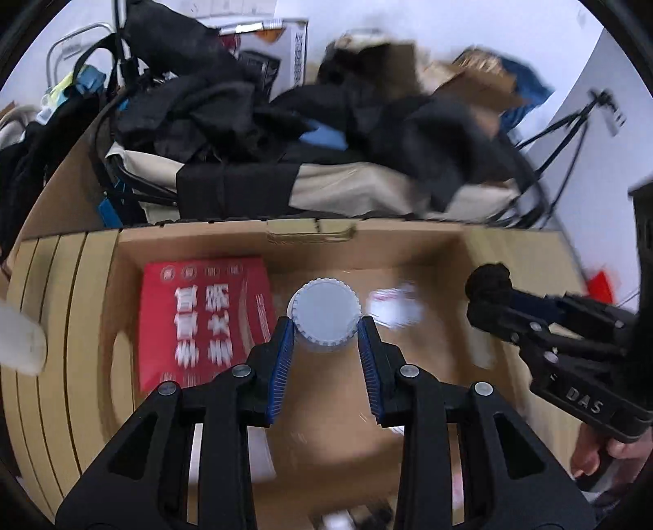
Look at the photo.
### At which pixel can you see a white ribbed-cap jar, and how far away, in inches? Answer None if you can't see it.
(x=325, y=314), 5 inches

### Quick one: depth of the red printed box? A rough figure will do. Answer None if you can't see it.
In this image, the depth of the red printed box is roughly 6 inches.

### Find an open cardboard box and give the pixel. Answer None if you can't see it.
(x=310, y=237)

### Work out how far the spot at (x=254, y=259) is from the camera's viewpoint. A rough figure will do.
Relative to the camera, the spot at (x=254, y=259) sits at a depth of 8 inches.

